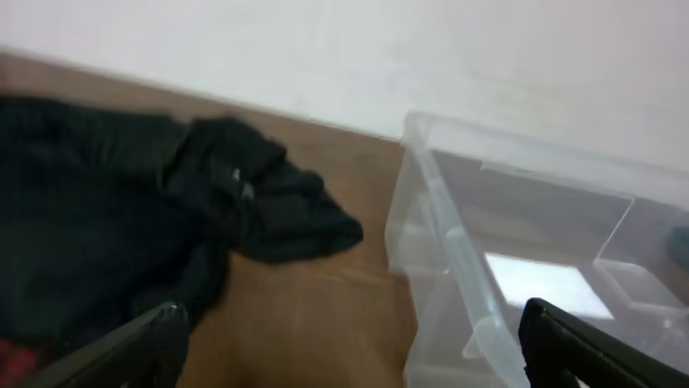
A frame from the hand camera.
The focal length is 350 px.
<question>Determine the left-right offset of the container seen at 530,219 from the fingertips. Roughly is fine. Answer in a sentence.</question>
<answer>The side-to-side move that centers the gripper on the container seen at 530,219 is 8 inches to the right.</answer>
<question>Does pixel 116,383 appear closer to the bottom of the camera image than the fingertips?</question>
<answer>Yes.</answer>
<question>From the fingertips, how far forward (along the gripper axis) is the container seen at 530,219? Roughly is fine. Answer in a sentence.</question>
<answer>The axial distance from the jaws to the container seen at 530,219 is 11 inches.</answer>
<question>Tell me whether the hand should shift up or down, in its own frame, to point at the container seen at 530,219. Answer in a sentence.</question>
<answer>To aim directly at the container seen at 530,219, the end effector must shift, in its own frame, down.</answer>
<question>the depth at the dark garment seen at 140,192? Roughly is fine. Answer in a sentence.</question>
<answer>The distance from the camera to the dark garment seen at 140,192 comes out to 11 inches.</answer>
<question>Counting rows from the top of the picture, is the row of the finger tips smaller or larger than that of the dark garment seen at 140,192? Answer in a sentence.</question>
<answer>The row number is larger for the finger tips.</answer>
